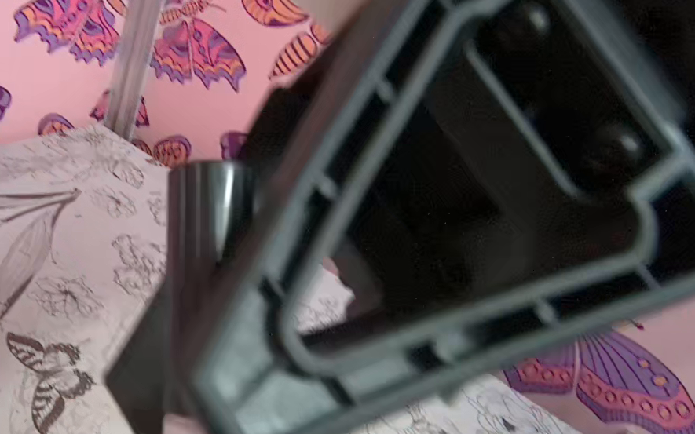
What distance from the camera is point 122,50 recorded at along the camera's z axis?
0.70m

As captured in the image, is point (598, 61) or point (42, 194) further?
point (42, 194)

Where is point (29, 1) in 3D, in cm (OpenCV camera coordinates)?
(-35.7, -23.1, 52.9)

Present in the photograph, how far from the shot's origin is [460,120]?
94 millimetres

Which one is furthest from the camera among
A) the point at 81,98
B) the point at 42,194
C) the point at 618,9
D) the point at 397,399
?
the point at 81,98

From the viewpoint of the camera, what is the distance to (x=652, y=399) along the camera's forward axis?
655 millimetres

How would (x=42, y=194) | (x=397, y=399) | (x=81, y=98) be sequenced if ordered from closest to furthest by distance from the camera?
1. (x=397, y=399)
2. (x=42, y=194)
3. (x=81, y=98)

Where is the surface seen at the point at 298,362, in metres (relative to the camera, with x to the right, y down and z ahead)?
(-0.007, 0.017, 0.068)

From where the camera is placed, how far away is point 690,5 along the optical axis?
0.10m

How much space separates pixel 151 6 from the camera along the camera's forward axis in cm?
68.7

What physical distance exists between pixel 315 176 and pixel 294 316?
0.02m

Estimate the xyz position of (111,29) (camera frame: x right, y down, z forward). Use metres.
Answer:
(-0.322, -0.243, 0.671)

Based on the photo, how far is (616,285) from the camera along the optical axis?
88 mm

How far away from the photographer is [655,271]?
0.296ft

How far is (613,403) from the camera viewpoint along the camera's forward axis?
2.194 ft

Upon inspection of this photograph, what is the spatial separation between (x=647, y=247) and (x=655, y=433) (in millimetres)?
671

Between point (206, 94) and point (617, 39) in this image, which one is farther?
point (206, 94)

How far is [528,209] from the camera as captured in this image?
9.7cm

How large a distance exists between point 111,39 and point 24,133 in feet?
0.57

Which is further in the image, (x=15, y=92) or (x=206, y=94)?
(x=206, y=94)

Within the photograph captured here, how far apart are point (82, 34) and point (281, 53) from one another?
26.0 cm

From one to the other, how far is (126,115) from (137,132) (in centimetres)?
3.2

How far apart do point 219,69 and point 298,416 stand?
68.5 cm
